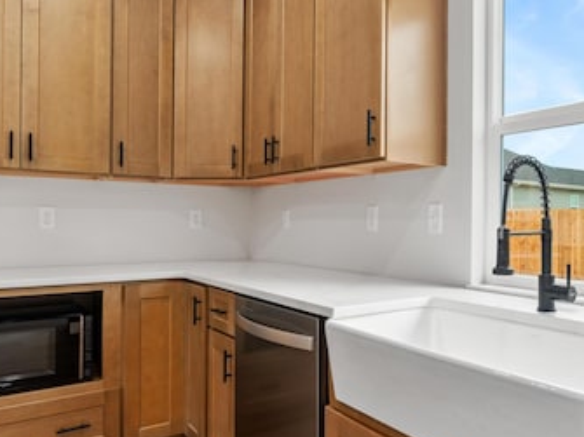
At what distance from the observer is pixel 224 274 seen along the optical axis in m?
2.58

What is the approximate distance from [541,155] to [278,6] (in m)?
1.42

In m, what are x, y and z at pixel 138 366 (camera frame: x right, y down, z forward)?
(-0.69, 0.69, 2.59)

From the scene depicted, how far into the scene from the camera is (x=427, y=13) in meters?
1.98

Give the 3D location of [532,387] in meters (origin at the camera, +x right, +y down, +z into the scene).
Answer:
(0.43, 0.30, 0.89)

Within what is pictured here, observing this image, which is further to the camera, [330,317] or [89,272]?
[89,272]

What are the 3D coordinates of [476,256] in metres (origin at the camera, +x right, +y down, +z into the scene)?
(0.70, 0.14, 1.93)

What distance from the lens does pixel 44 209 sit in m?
3.00

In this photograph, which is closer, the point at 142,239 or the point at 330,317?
the point at 330,317

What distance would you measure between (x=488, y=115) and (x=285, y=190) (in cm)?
147

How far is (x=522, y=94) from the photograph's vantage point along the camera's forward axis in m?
1.87

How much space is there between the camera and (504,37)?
76.3 inches

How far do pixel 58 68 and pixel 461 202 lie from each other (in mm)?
1984

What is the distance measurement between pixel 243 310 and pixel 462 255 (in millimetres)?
874

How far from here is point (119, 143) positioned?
2.82 meters

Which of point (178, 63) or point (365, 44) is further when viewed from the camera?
point (178, 63)

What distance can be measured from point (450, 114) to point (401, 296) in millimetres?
768

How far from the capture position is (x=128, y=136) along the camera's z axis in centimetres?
284

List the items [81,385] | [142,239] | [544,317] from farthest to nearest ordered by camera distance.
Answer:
1. [142,239]
2. [81,385]
3. [544,317]

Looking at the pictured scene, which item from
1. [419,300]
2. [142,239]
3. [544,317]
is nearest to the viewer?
[544,317]

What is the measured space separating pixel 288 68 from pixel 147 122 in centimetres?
88

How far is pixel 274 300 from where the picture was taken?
6.18ft

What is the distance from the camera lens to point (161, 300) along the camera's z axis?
104 inches
